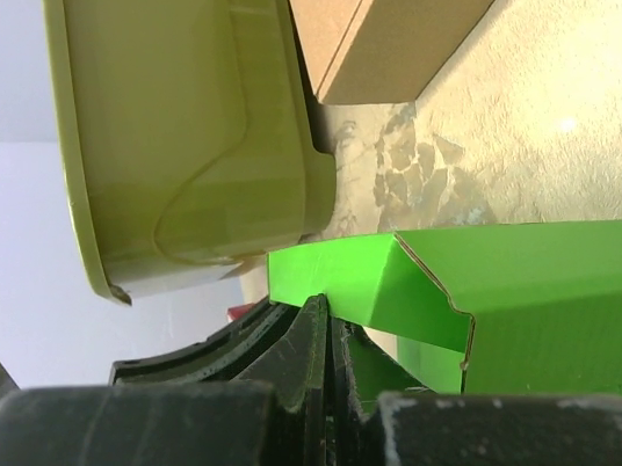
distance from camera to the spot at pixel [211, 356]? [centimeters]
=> 20.5
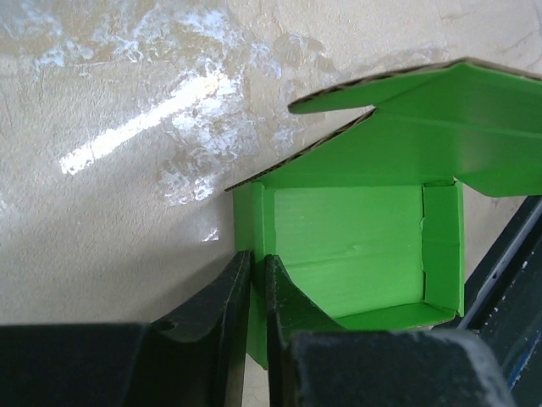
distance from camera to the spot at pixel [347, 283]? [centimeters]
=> 19.1
